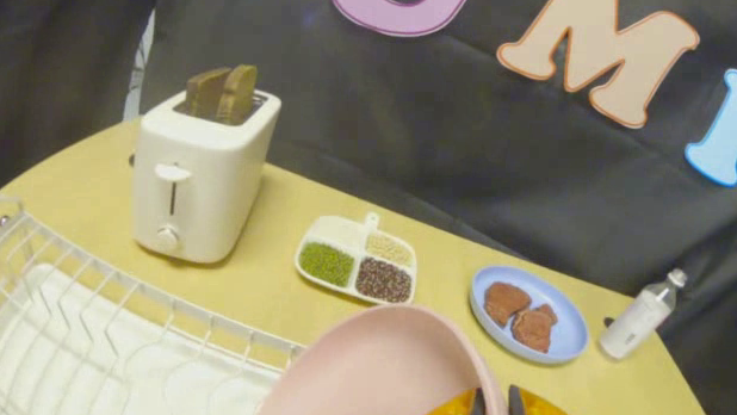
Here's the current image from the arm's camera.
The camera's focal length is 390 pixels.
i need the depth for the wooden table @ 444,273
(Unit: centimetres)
around 59.7 cm

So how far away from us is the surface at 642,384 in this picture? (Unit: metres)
around 0.441 m

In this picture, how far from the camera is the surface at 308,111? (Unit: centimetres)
around 80.6 cm

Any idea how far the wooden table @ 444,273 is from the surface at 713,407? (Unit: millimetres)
around 931 mm

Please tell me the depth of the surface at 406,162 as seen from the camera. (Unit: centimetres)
around 81.3 cm

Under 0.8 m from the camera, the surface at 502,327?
yes

